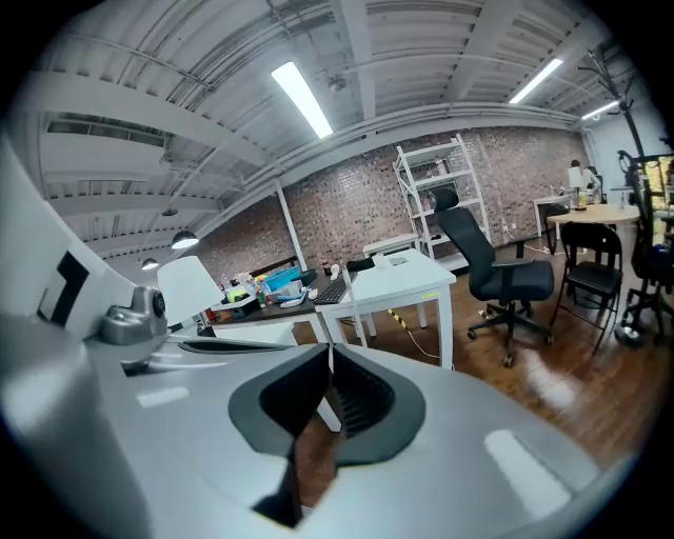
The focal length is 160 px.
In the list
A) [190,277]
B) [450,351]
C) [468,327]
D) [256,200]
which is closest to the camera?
[190,277]

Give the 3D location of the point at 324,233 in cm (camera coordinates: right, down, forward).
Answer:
(-18.8, -59.5, 288.0)

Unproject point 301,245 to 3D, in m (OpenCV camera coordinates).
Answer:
(-0.649, -0.381, 3.026)

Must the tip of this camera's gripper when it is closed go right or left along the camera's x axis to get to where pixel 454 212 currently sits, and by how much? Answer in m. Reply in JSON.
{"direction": "right", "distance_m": 0.952}

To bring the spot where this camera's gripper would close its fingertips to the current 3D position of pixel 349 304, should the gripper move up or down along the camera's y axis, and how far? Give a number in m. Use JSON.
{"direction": "down", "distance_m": 0.115}

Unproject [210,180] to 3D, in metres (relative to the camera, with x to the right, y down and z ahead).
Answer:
(-2.263, -1.539, 2.226)

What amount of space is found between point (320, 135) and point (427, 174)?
1843 mm

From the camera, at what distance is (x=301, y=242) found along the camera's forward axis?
9.886ft

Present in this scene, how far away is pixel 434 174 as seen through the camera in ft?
7.28

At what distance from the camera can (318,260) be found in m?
3.00

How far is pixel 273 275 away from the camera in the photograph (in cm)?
150.3

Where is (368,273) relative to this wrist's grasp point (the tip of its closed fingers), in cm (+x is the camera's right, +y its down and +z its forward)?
(21.7, -0.3, 88.9)

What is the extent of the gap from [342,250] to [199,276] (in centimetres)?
254.4

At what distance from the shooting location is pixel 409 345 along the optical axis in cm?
119.3

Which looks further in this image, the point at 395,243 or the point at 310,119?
the point at 395,243

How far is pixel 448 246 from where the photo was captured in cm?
246.1

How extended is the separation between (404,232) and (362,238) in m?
0.75

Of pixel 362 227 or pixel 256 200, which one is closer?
pixel 362 227

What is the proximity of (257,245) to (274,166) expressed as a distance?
167.2 cm

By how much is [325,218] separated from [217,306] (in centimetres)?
230.0

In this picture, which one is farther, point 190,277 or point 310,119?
point 310,119

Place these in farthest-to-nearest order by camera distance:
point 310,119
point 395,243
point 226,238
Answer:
point 226,238 > point 395,243 > point 310,119

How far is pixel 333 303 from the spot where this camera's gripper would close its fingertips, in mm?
580

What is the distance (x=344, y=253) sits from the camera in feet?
9.42

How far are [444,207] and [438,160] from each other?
1.50m

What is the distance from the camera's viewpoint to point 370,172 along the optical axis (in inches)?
98.68

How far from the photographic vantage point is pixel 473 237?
958mm
